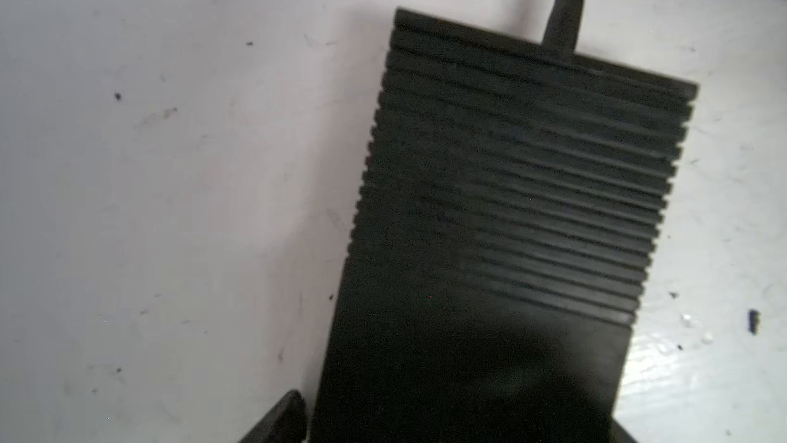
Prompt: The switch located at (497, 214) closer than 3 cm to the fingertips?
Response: No

